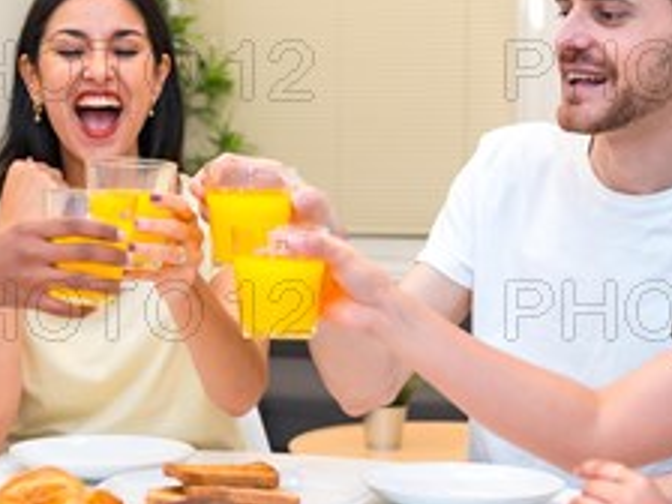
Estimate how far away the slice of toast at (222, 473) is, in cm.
170.2
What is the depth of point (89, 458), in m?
1.920
